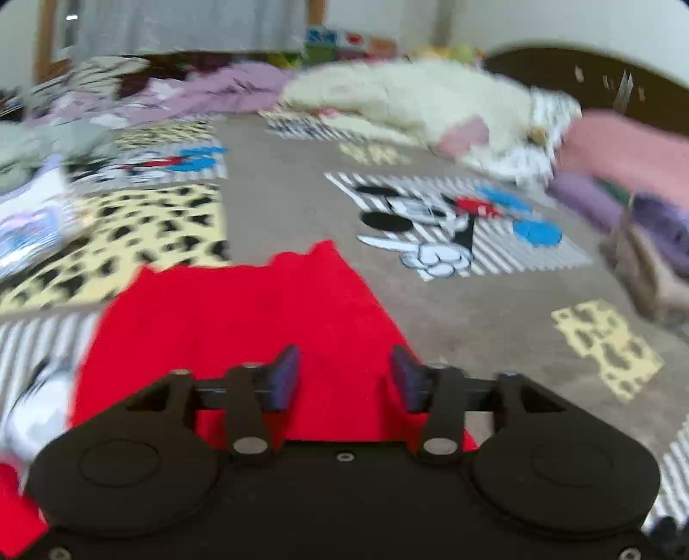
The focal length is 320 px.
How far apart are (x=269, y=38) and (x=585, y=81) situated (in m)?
1.343

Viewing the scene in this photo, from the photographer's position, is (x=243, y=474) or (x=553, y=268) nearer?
(x=243, y=474)

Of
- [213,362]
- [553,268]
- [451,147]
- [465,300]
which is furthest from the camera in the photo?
[451,147]

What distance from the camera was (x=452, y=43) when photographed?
141.5 centimetres

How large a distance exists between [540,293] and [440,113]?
60.2cm

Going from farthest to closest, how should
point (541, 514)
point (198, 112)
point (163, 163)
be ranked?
point (198, 112) > point (163, 163) > point (541, 514)

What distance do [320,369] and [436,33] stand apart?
2039mm

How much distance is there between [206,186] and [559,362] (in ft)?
1.581

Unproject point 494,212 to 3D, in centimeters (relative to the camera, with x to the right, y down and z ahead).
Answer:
(23.9, -10.7, 47.7)

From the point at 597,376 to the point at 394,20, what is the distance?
1883 millimetres

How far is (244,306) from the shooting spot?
234mm

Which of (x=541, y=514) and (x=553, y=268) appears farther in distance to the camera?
(x=553, y=268)

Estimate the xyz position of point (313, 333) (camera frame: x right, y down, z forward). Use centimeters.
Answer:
(-2.3, 3.8, 21.8)

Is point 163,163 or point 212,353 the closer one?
point 212,353

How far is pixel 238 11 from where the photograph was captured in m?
1.022

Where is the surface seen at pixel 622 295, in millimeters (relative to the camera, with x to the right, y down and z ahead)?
(398, 26, 337)

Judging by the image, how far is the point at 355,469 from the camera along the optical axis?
53 mm

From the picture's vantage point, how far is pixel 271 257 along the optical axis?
0.296m

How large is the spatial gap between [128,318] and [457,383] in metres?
0.221

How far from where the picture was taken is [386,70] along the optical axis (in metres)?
0.825

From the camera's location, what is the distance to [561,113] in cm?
79.5

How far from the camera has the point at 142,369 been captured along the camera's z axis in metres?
0.167

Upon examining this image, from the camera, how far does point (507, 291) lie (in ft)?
1.005
